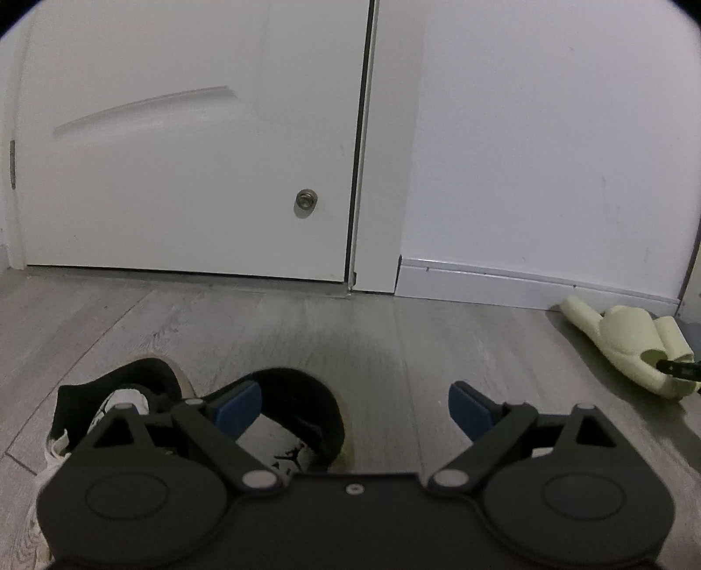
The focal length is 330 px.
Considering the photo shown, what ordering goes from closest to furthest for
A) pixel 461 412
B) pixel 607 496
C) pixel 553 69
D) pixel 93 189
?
pixel 607 496, pixel 461 412, pixel 553 69, pixel 93 189

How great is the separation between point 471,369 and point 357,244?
9.51 inches

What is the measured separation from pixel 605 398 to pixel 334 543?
1.339 ft

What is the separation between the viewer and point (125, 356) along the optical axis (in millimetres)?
330

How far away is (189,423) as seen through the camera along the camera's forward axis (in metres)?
0.077

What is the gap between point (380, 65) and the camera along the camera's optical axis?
368mm

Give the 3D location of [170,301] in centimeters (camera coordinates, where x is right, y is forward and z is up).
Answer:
(-29.1, 45.9, -0.4)

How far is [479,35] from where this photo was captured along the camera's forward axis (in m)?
0.345

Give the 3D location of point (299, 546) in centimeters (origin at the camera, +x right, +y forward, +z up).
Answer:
(-0.9, 4.1, -3.9)

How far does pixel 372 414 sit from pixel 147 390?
19.6 cm

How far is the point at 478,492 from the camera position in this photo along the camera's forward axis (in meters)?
0.055

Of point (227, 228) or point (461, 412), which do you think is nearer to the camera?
point (461, 412)

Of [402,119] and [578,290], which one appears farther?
[578,290]

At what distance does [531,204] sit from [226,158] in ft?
1.559

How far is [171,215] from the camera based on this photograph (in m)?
0.468

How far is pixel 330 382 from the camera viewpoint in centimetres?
33.1

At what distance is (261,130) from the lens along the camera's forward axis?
1.351 feet

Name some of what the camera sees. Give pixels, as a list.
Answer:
- sneakers (298, 421)
